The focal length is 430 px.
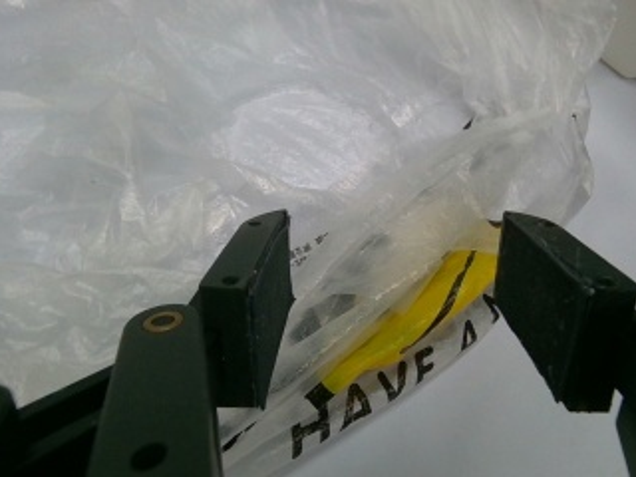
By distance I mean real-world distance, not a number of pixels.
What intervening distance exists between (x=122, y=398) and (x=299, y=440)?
0.283 feet

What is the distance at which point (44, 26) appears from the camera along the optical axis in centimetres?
20.8

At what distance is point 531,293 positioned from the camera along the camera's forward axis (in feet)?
0.284

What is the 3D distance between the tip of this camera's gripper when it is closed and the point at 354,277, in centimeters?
2.4

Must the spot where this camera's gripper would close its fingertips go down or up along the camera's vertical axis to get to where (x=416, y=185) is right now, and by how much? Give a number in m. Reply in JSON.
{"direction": "up", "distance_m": 0.021}

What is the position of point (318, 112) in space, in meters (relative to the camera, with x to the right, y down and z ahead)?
(0.001, -0.062, 0.212)

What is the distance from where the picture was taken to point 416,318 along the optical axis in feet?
0.423

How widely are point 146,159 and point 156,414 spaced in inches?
5.23

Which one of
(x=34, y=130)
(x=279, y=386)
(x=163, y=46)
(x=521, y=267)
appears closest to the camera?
(x=521, y=267)

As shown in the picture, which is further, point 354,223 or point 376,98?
point 376,98

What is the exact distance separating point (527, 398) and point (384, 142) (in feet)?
0.424

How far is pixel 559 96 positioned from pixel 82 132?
0.707 ft

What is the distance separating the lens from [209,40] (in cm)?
21.8

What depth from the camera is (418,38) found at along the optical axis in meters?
0.218

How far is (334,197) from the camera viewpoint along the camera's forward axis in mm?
185

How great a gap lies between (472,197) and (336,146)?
0.243ft

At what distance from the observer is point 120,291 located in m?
0.135

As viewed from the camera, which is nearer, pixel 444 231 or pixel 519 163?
pixel 444 231

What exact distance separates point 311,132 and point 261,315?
140 mm

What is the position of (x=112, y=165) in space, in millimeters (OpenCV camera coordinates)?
(-76, -27, 166)

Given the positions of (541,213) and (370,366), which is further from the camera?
(541,213)

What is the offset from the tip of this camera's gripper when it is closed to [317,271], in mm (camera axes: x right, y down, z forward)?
(-19, 8, 22)

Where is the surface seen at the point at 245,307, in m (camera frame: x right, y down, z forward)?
(-0.012, 0.012, 0.074)

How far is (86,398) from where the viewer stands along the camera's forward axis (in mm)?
69

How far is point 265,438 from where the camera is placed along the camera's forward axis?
126 millimetres

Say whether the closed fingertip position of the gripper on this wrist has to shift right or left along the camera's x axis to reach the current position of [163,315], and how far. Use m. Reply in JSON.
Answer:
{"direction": "left", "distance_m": 0.045}

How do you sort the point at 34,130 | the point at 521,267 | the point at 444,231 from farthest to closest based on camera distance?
the point at 34,130, the point at 444,231, the point at 521,267
